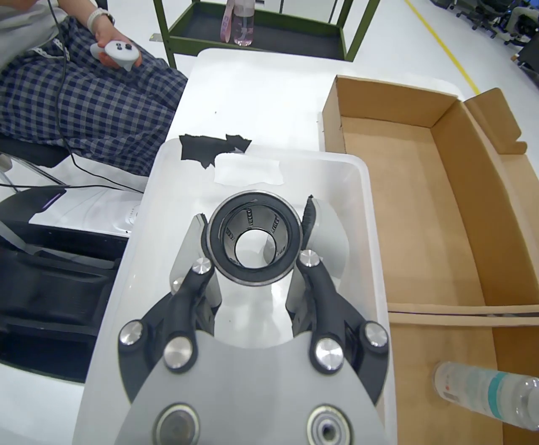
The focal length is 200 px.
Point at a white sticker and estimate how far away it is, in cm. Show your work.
Position in the image: (246, 169)
Endpoints: (214, 167), (281, 174)
Size in pixels = sqrt((281 - 214)**2 + (174 - 167)**2) = 67 px
Physical size ~ 7.1 cm
Depth = focal length * physical size / size in pixels = 200 * 7.1 / 67 = 21.2 cm
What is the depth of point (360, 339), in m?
0.066
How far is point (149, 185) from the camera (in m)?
0.171
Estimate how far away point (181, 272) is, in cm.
9.1
